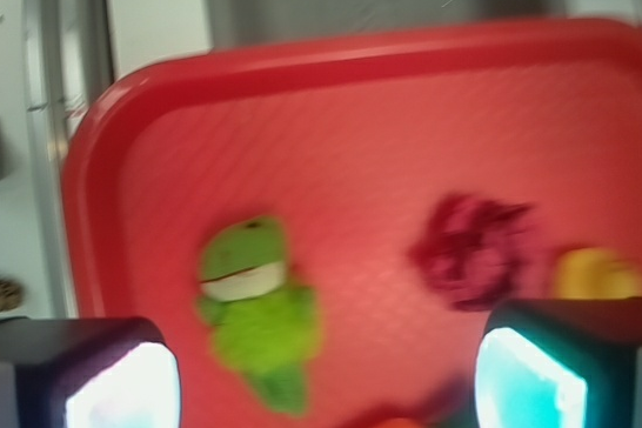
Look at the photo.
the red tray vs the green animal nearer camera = green animal
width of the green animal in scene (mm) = 42
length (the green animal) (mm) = 78
